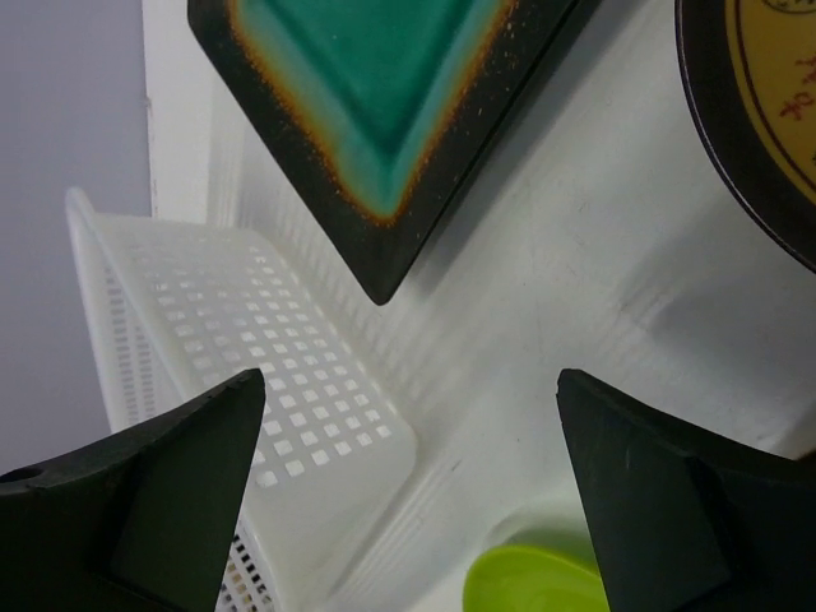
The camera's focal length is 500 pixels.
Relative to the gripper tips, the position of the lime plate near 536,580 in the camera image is lower.
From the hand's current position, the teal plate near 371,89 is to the left.
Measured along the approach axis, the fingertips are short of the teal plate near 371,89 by 12.5 cm.
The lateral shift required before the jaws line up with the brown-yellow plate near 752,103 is 7.9 cm to the right.
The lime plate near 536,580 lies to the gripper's right.
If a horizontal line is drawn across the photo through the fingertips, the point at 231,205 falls above it.
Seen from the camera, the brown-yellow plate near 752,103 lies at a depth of 11.2 cm.
